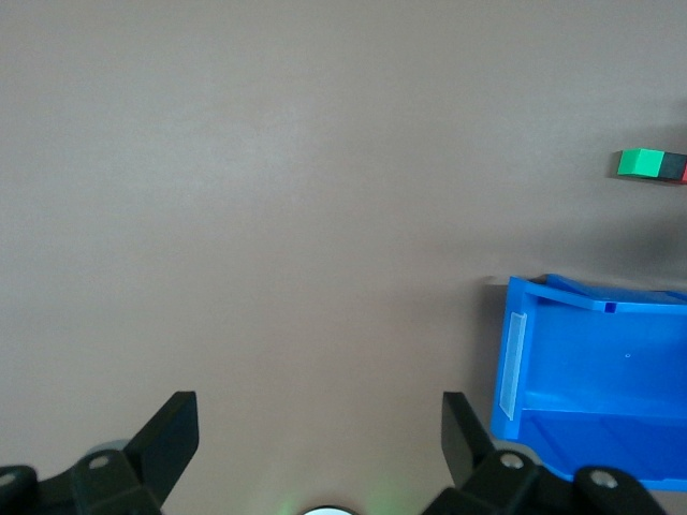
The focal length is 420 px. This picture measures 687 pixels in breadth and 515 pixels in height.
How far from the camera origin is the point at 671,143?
0.582 meters

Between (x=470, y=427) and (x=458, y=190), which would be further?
(x=458, y=190)

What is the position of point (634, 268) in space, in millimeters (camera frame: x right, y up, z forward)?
(429, -10, 614)

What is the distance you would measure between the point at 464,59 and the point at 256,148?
0.316 m

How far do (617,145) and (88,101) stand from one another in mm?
759

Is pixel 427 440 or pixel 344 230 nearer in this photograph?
pixel 344 230

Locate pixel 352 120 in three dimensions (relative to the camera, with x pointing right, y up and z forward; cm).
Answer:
(0.8, 20.1, 58.9)

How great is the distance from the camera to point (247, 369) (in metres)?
0.661

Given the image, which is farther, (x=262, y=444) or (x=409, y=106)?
(x=262, y=444)

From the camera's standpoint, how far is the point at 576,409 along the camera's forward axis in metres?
0.656

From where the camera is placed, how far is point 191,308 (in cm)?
64.5

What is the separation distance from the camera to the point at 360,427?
0.674 m

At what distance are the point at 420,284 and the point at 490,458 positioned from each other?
0.526m

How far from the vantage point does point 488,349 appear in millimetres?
644

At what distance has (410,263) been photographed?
2.047 feet

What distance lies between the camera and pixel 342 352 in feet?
2.136

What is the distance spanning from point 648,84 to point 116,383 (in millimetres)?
913

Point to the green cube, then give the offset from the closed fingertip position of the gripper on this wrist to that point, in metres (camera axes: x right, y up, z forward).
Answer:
(643,162), offset (0.400, 0.193, 0.377)
